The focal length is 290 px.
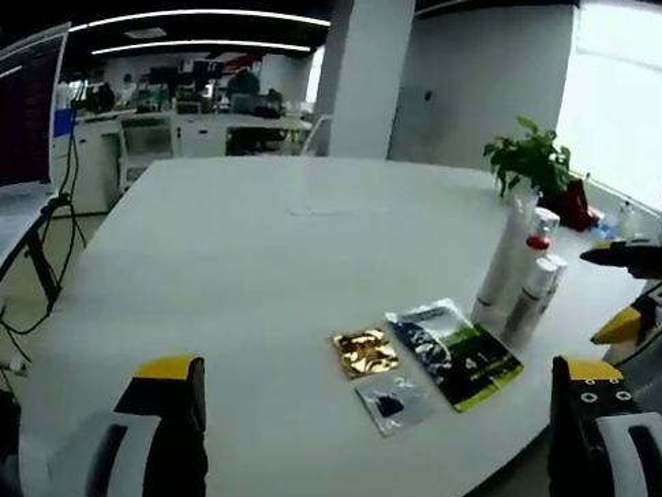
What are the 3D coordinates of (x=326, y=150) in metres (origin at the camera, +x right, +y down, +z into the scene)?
(-0.061, -1.002, 2.876)

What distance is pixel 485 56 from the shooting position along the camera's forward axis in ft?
7.409

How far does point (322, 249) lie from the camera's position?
509mm

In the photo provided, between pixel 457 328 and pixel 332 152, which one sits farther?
pixel 332 152

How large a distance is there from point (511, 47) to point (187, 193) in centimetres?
310.7

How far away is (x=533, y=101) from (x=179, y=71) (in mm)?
4723

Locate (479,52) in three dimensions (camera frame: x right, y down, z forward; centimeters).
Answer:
(154.1, -214.2, 230.2)

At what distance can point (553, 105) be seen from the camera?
175.1 centimetres

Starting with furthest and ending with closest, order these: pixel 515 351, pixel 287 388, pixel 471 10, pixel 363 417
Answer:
pixel 471 10
pixel 515 351
pixel 287 388
pixel 363 417

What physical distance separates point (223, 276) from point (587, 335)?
0.584 metres

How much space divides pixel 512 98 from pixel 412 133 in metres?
1.481

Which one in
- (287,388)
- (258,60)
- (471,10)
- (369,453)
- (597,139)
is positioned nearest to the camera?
(369,453)

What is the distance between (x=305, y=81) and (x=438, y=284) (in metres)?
5.308

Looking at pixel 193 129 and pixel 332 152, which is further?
pixel 332 152

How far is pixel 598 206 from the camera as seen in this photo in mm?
1553

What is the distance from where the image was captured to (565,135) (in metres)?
1.736

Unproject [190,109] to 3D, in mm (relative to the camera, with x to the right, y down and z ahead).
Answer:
(-1931, -1750, 3180)

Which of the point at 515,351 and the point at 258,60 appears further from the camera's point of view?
the point at 258,60

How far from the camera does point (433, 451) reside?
19.9cm

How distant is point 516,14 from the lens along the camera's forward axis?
5.741 feet

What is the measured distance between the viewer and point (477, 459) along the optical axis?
185 millimetres

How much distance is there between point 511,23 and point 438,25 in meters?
1.128

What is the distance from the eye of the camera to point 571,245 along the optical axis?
65.4cm
